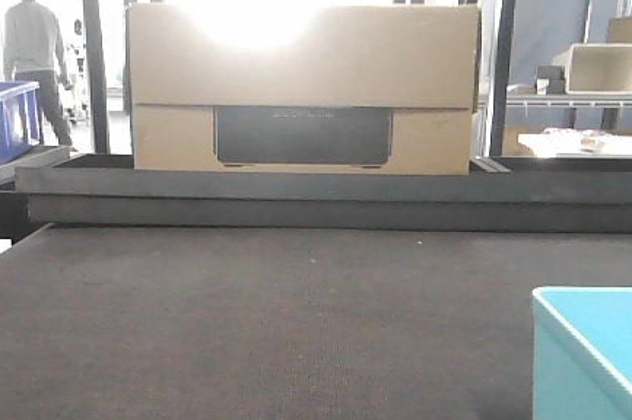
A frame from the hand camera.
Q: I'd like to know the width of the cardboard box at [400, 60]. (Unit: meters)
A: 0.178
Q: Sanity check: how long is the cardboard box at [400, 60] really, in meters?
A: 0.458
